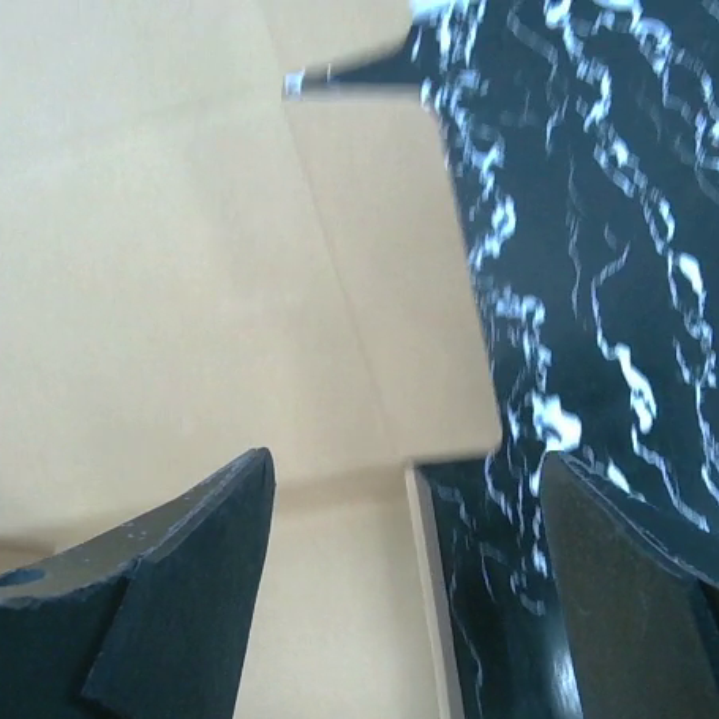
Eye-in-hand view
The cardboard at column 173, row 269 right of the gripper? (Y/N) N.
